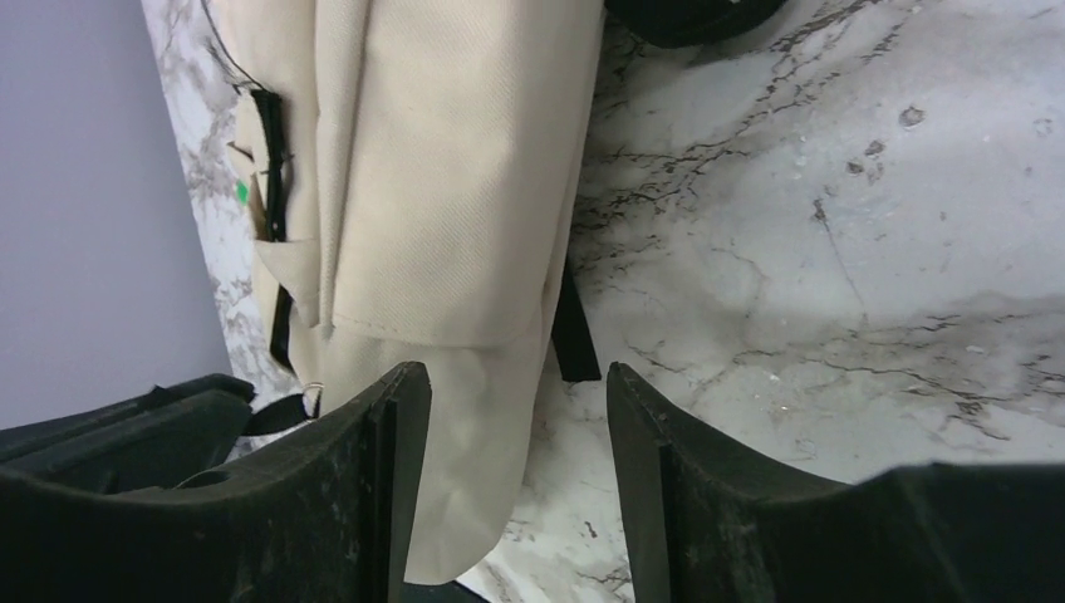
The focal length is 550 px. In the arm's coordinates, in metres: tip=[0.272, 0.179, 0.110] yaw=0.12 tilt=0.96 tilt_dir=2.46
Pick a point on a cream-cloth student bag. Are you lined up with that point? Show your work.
Cream-cloth student bag: pixel (416, 99)
Going straight down, the gripper lands at: (695, 309)
Error right in the image ≈ -0.042 m
Error up in the image ≈ 0.075 m
Image right, in the arm's axes = (cos(yaw), sin(yaw)) = (cos(0.12), sin(0.12)) = (0.993, 0.120)
Image up, in the arm's axes = (-sin(yaw), cos(yaw)) = (-0.120, 0.993)
Move = error right · image right + error up · image up = -0.042 · (0.993, 0.120) + 0.075 · (-0.120, 0.993) = (-0.051, 0.069) m
Target = tip + move = (0.272, 0.179) + (-0.051, 0.069) = (0.221, 0.248) m
Distance to move = √((-0.051)² + 0.069²) = 0.086 m
Lined up (within 0.02 m)? 0.086 ≥ 0.02, so no
